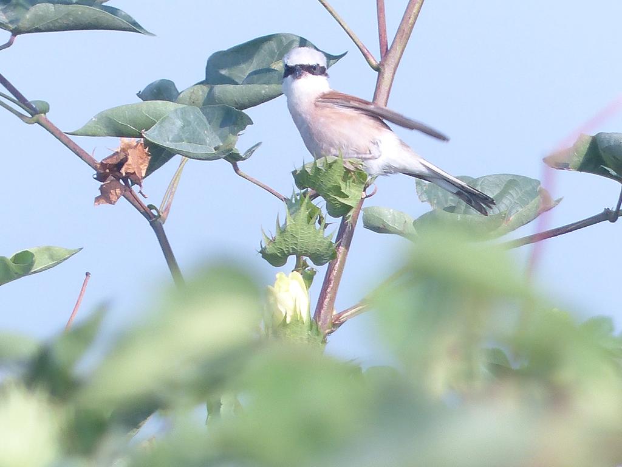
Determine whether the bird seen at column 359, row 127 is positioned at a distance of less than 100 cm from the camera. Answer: yes
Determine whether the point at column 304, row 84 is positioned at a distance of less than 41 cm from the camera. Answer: no
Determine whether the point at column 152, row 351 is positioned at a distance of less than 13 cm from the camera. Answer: no
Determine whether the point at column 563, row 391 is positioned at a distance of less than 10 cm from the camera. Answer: no
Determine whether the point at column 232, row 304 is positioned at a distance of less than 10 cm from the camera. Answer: no
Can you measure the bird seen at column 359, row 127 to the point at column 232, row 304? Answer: around 52.3 cm
